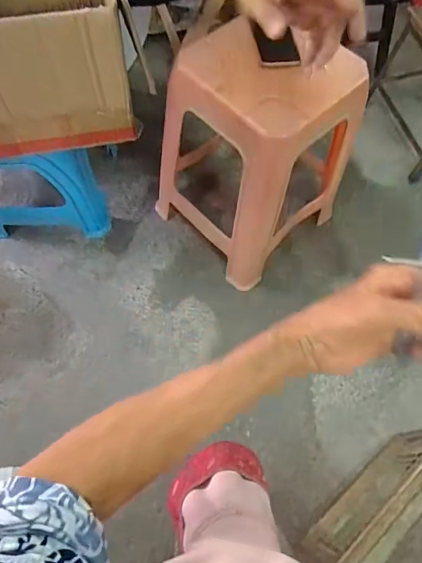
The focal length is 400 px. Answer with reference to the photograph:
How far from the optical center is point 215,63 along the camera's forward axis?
0.740 metres

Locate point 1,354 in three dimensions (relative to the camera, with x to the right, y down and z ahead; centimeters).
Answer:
(-51.3, 17.8, 98.5)

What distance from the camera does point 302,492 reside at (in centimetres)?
86.5

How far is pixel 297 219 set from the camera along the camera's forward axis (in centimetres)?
110.3

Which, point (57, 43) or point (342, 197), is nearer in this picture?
point (57, 43)

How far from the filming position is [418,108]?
1375 mm

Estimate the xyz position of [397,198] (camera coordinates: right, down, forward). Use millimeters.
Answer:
(653, -290, 1407)

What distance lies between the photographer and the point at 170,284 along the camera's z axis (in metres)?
1.119

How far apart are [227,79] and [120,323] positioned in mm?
623

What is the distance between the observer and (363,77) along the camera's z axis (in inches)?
29.69

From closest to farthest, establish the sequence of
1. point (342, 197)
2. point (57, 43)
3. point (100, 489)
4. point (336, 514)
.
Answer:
point (100, 489), point (57, 43), point (336, 514), point (342, 197)

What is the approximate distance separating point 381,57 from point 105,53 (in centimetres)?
116.3

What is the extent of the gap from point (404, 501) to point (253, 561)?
53.4 cm

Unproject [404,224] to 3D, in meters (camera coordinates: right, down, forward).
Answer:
(0.686, -0.201, 1.425)

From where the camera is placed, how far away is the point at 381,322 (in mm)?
241

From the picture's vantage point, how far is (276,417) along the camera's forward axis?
37.01 inches

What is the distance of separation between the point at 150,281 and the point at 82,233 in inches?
10.52

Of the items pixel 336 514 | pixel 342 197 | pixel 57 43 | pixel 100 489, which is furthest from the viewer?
pixel 342 197

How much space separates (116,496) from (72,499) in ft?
0.121

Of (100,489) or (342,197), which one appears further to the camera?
(342,197)

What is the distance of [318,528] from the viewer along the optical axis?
0.825 m

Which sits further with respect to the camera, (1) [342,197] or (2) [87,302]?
(1) [342,197]

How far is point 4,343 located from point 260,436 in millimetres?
661
